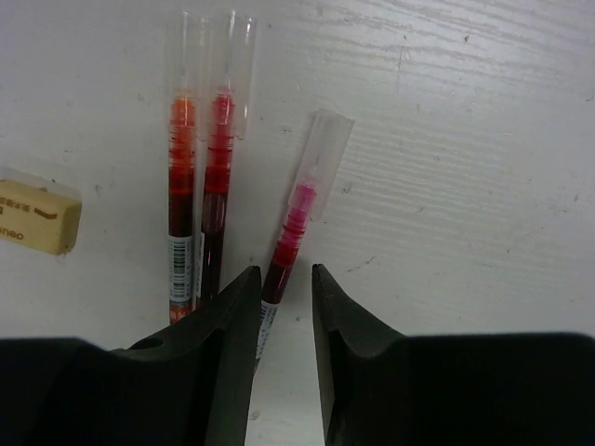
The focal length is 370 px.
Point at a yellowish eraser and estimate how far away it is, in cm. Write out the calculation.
Location: (40, 218)
Endpoints: (29, 246), (43, 188)
Span in the image = sqrt((43 - 29)^2 + (246 - 188)^2) = 60 px
Physical span ≈ 2.5 cm
Depth = focal length * physical span / span in the image = 370 * 2.5 / 60 = 15.4 cm
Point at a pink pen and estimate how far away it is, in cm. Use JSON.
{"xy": [331, 127], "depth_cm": 14.5}
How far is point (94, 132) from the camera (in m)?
0.147
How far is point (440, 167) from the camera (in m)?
0.149
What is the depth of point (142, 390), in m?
0.047
